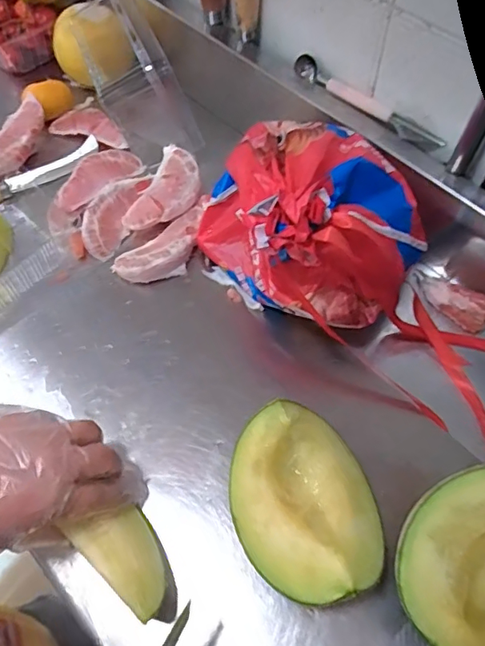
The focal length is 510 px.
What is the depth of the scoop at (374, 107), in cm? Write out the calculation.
Endpoints: (295, 60), (436, 150)
True size ≈ 15.5 cm
Size in pixels = √((436 − 295)² + (150 − 60)²) = 167 px
Distance from the camera = focal length × true size / size in pixels = 510 × 15.5 / 167 = 47.3 cm
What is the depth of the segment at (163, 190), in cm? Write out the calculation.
Endpoints: (181, 148), (130, 231)
True size ≈ 10.0 cm
Size in pixels = √((181 − 130)² + (231 − 148)²) = 97 px
Distance from the camera = focal length × true size / size in pixels = 510 × 10.0 / 97 = 52.6 cm
